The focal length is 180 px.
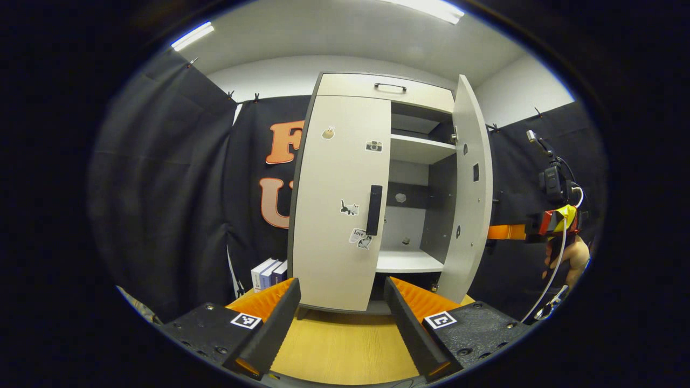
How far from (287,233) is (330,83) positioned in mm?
911

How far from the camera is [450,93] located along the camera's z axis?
1.544 ft

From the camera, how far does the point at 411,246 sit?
2.547ft

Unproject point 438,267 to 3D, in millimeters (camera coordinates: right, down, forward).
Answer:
(326, 276, 482)

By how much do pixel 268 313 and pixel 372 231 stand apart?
1.258 feet

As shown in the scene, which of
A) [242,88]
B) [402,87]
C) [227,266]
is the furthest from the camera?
[242,88]

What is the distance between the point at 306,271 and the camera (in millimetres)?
489

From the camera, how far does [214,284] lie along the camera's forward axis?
752mm

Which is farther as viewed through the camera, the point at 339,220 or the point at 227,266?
the point at 227,266

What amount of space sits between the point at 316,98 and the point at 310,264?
632 mm

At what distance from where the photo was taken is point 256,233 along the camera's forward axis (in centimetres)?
99.2

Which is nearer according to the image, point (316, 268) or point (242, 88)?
point (316, 268)

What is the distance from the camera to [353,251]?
48.0 cm

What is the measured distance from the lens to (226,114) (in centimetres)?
84.9

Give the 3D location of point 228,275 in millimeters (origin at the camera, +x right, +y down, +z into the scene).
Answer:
(-813, 626, 896)

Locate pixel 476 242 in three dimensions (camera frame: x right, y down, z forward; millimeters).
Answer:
(333, 129, 323)

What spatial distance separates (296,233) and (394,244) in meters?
0.504

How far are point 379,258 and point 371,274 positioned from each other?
13.2cm

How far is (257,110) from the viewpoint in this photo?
99.5cm

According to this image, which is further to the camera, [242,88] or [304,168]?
[242,88]

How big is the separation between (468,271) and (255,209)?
111.5 cm

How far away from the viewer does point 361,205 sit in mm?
481

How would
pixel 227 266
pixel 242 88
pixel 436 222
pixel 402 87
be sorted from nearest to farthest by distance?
pixel 402 87
pixel 436 222
pixel 227 266
pixel 242 88
